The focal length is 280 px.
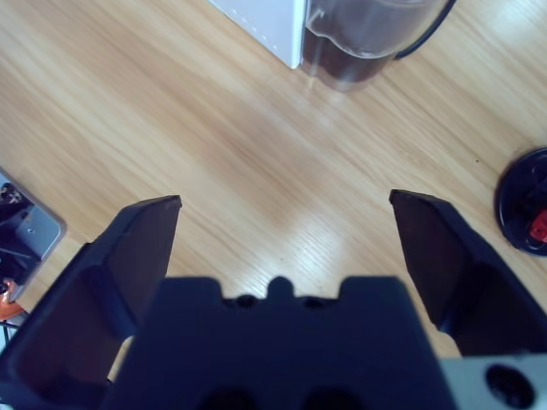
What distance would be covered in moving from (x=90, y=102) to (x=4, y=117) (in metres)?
0.097

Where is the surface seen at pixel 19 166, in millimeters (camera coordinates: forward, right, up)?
(300, -266, 40)

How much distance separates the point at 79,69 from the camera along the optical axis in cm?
29.2

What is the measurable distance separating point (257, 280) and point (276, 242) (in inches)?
1.81

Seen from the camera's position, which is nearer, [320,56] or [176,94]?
[320,56]

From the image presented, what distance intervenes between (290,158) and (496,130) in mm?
208

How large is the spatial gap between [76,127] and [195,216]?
15.1 centimetres

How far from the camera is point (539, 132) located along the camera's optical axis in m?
0.278

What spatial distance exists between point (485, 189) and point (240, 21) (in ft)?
0.954

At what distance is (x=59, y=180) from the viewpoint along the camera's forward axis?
0.300 meters

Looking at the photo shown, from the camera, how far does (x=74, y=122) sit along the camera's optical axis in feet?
0.969

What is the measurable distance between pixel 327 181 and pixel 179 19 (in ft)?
0.713

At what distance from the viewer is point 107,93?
0.292m

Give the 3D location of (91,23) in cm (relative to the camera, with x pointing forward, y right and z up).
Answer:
(28.9, -18.3, 18.2)

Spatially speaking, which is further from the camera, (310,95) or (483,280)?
(310,95)

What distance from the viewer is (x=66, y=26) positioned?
0.290 m

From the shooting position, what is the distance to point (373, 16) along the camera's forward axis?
157 millimetres

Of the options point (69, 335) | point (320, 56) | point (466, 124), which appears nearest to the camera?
point (69, 335)

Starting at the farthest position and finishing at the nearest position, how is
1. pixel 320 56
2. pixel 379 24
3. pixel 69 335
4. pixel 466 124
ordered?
1. pixel 466 124
2. pixel 320 56
3. pixel 379 24
4. pixel 69 335

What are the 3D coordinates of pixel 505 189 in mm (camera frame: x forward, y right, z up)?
(277, 230, 15)

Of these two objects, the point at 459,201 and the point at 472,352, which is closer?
the point at 472,352

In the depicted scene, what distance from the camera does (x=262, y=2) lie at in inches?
8.11

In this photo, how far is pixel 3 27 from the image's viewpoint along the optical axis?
29.2cm
